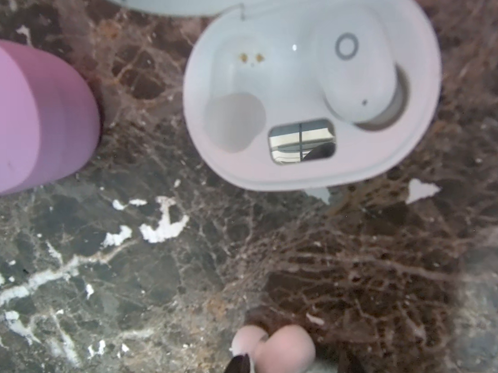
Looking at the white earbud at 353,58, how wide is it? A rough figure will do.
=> 15 millimetres
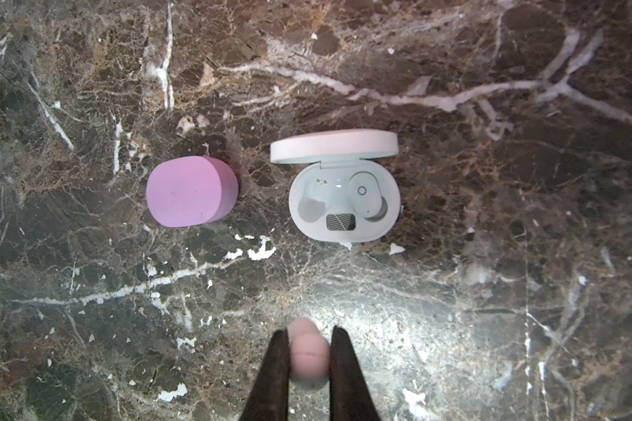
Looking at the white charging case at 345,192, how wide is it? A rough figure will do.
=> 56 millimetres
